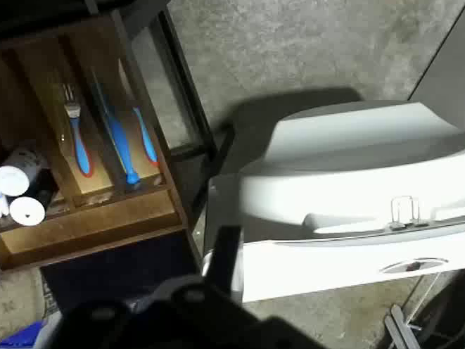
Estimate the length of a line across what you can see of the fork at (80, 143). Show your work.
Actual size ≈ 12.8 cm
Opposite edges: (67, 83), (88, 176)
Apparent size = sqrt((88 - 67)^2 + (176 - 83)^2) = 95 px
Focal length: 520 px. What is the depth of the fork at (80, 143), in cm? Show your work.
Depth = focal length * actual size / apparent size = 520 * 12.8 / 95 = 70.1 cm
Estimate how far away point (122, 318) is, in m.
0.107
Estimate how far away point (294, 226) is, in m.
0.668
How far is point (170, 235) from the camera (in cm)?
79.5
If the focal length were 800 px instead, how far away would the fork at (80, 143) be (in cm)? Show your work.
Depth = focal length * actual size / apparent size = 800 * 12.8 / 95 = 107.8 cm
